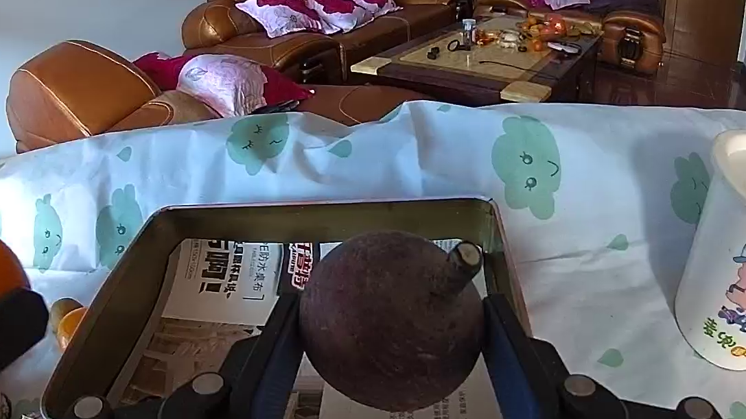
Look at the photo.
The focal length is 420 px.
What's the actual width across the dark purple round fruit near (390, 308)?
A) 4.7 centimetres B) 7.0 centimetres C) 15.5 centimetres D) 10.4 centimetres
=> A) 4.7 centimetres
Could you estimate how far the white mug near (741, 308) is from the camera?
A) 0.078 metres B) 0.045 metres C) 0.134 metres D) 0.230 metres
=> C) 0.134 metres
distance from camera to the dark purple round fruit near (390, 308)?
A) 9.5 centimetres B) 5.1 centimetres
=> A) 9.5 centimetres
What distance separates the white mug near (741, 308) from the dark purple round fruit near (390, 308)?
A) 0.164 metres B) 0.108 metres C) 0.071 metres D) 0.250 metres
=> A) 0.164 metres
